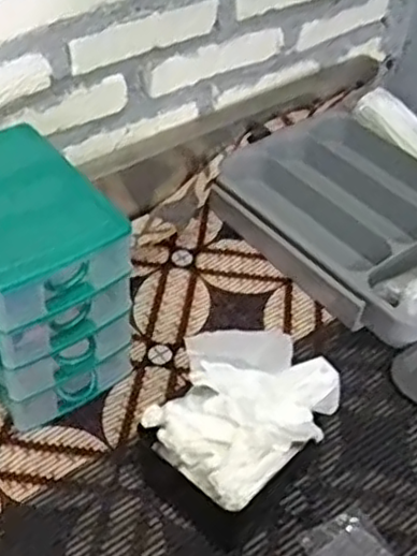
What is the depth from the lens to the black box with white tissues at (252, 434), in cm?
65.9
